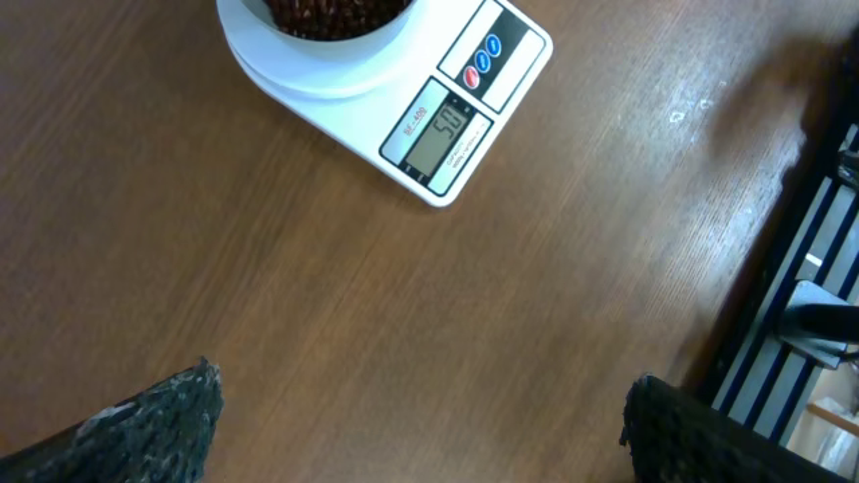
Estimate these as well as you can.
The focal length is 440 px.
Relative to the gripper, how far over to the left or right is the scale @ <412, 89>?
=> 1.2cm left
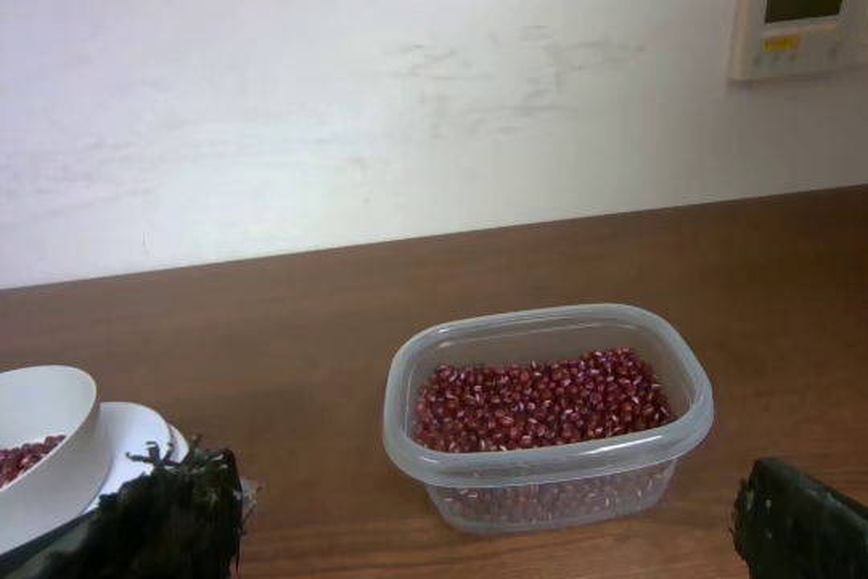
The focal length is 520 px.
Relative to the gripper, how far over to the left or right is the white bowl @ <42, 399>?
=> 26.2cm left
